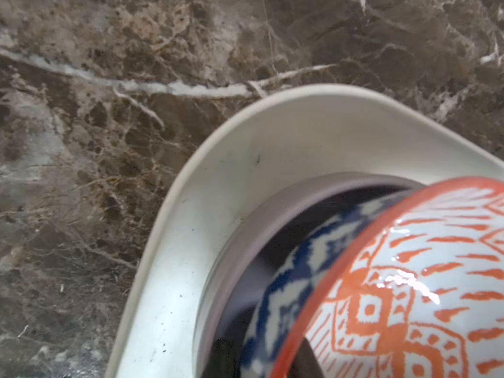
Which way, and how far, should the hand shift sideways to be centered on the red-white patterned bowl seen at [452, 310]? (Unit: mm) No need to be exact. Digits only. Use signs: + is right.
Answer: 86
What is the forward (approach-axis) distance from the jaw tips to the red-white patterned bowl seen at [452, 310]? (Unit: mm) No need to be exact. Digits only.
Answer: 40
